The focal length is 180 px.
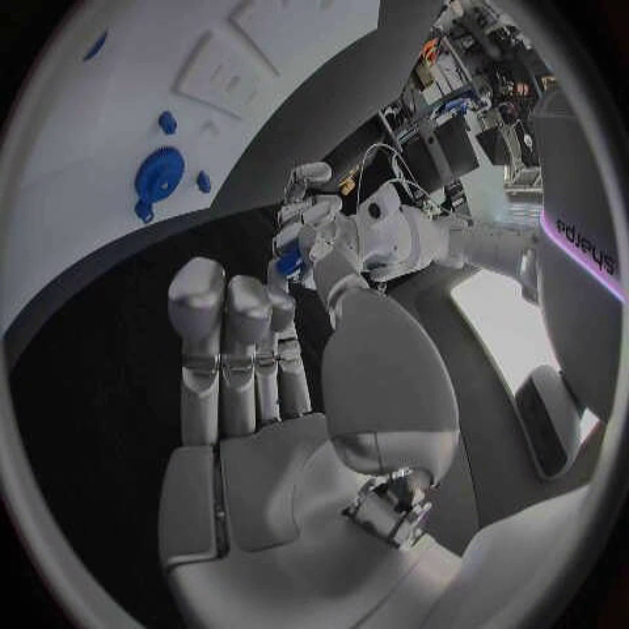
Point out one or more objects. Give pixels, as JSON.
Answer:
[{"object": "round blue wheel", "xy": [157, 172]}]

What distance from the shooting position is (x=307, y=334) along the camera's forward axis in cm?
124.8

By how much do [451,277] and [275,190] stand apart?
247.8cm

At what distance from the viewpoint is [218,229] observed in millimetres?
842

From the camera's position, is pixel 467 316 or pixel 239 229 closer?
pixel 239 229

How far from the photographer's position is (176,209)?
8.32 inches

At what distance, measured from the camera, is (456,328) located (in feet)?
4.908

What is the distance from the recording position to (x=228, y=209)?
379 mm

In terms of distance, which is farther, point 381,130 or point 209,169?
point 381,130

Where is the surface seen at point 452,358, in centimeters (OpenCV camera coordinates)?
(137.1, 34.2, 135.3)

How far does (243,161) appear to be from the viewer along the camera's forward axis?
0.264 meters

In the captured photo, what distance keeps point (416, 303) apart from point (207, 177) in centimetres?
249.3

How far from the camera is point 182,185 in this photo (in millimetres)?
185

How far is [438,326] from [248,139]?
2.150 metres

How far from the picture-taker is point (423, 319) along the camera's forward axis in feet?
6.193

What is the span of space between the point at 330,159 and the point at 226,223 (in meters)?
0.781

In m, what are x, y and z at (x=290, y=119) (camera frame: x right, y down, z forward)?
(-0.035, -0.283, 0.249)

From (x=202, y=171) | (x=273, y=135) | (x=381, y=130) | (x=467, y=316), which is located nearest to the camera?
(x=202, y=171)
